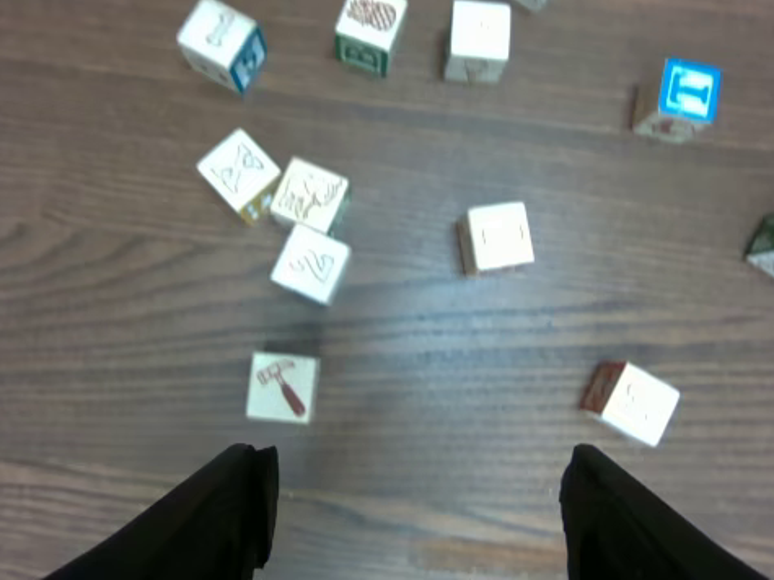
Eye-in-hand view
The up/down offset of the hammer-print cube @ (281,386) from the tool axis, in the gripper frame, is 3 inches down.
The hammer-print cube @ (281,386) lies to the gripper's left.
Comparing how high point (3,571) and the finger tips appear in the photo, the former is lower.
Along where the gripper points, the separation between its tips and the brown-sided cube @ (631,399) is 5 inches.
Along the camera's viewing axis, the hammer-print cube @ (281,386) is 10 inches out.
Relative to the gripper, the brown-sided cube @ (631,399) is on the right.
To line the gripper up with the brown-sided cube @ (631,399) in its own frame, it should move 4 inches right and 4 inches down.
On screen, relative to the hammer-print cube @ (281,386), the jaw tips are lower.
